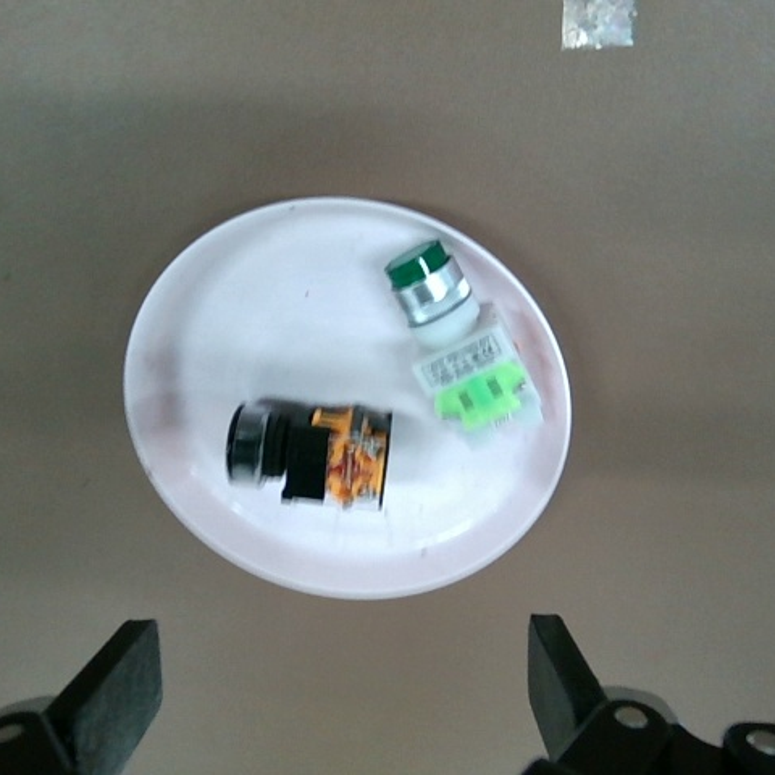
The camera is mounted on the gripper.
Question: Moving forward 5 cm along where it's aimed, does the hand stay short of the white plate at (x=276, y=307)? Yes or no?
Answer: Yes.

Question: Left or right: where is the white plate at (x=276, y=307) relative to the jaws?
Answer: Left.

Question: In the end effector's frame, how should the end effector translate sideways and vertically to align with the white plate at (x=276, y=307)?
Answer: Left 3.6 cm / up 8.9 cm.

